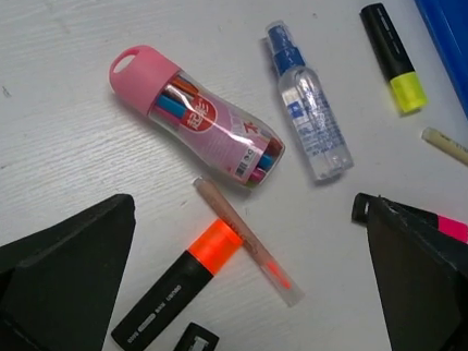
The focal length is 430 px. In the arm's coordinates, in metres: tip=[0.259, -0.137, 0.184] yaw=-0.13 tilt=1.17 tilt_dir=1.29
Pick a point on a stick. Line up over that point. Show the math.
Stick: at (251, 241)
Going straight down, the gripper lands at: (181, 238)
Offset right in the image ≈ 0.051 m
Offset up in the image ≈ -0.001 m
Image right, in the arm's axes = (cos(yaw), sin(yaw)) = (cos(-0.13), sin(-0.13)) = (0.992, -0.130)
Image up, in the arm's axes = (-sin(yaw), cos(yaw)) = (0.130, 0.992)
Move = offset right * image right + offset up * image up = 0.051 * (0.992, -0.130) + (-0.001) * (0.130, 0.992) = (0.050, -0.008) m
Target = tip + move = (0.259, -0.137) + (0.050, -0.008) = (0.309, -0.145) m
Length of the move = sqrt(0.050^2 + (-0.008)^2) = 0.051 m
Lined up before moving (within 0.02 m)? 0.051 >= 0.02, so no
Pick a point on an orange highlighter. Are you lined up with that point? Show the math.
Orange highlighter: at (180, 286)
Going straight down, the gripper lands at: (181, 238)
Offset right in the image ≈ -0.001 m
Offset up in the image ≈ -0.032 m
Image right, in the arm's axes = (cos(yaw), sin(yaw)) = (cos(-0.13), sin(-0.13)) = (0.992, -0.130)
Image up, in the arm's axes = (-sin(yaw), cos(yaw)) = (0.130, 0.992)
Move = offset right * image right + offset up * image up = -0.001 * (0.992, -0.130) + (-0.032) * (0.130, 0.992) = (-0.005, -0.032) m
Target = tip + move = (0.259, -0.137) + (-0.005, -0.032) = (0.254, -0.169) m
Length of the move = sqrt((-0.005)^2 + (-0.032)^2) = 0.032 m
Lined up (within 0.02 m)? 0.032 >= 0.02, so no
